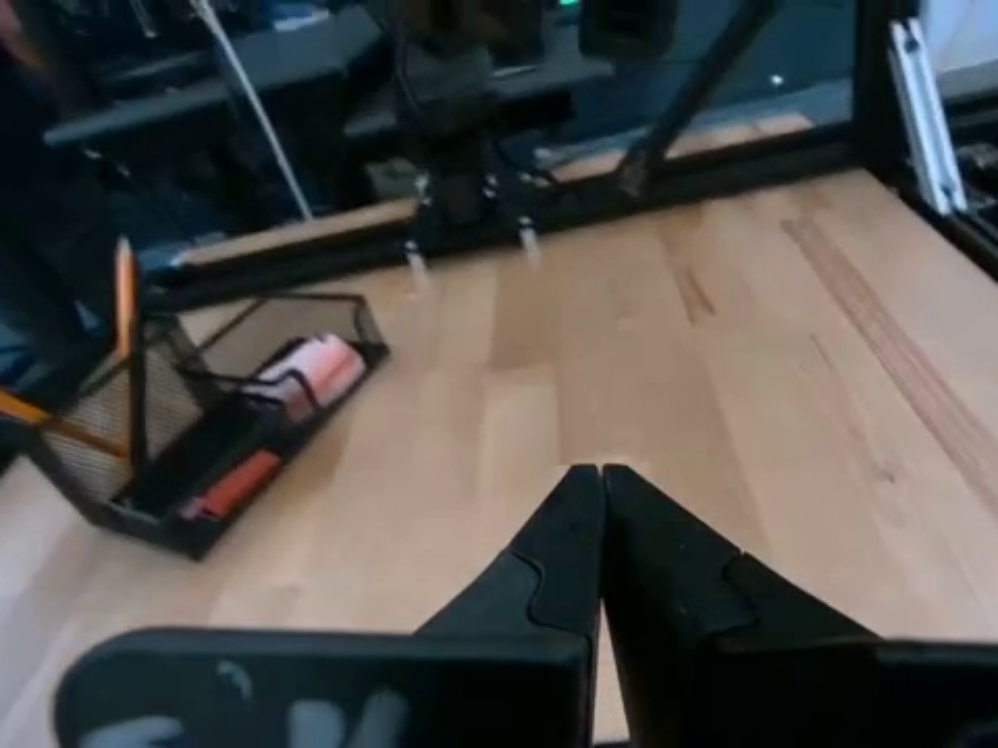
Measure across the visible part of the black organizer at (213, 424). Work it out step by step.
Actual span ≈ 21.7 cm
Edges: (85, 518), (326, 295)
Span in pixels = √((326 − 85)² + (518 − 295)²) = 328 px
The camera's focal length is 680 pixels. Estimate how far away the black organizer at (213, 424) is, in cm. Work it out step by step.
Depth = focal length × actual span ÷ span in pixels = 680 × 21.7 ÷ 328 = 45.0 cm
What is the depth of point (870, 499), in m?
0.312
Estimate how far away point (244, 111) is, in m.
0.864
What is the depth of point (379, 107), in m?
0.917
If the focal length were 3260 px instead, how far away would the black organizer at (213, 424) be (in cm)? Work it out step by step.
Depth = focal length × actual span ÷ span in pixels = 3260 × 21.7 ÷ 328 = 215.7 cm
